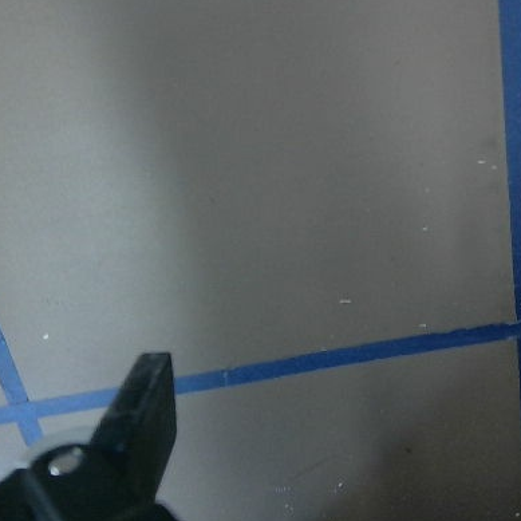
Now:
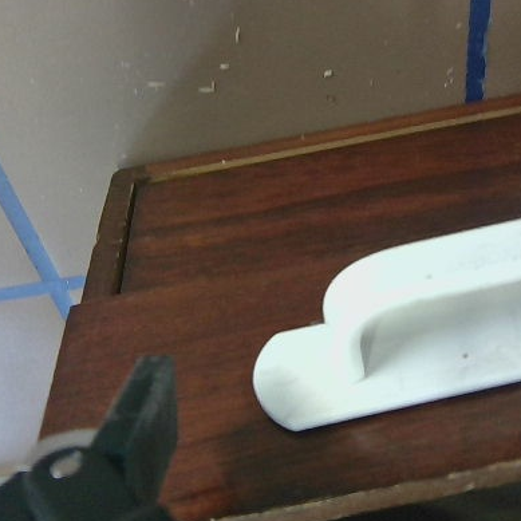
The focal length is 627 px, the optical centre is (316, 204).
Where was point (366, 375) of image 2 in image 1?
out of view
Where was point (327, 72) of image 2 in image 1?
out of view
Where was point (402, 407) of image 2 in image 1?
out of view
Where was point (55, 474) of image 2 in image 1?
on the gripper
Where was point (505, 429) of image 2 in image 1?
out of view
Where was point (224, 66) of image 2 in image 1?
out of view
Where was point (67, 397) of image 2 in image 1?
out of view
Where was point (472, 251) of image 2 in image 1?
out of view
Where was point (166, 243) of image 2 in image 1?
out of view
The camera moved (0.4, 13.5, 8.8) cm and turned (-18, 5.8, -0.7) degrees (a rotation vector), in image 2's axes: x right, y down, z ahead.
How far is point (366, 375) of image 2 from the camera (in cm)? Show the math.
Same point in image 1: out of view, so can't triangulate
Depth: about 20.8 cm
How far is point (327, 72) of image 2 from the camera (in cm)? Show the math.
Same point in image 1: out of view, so can't triangulate
Depth: about 29.3 cm
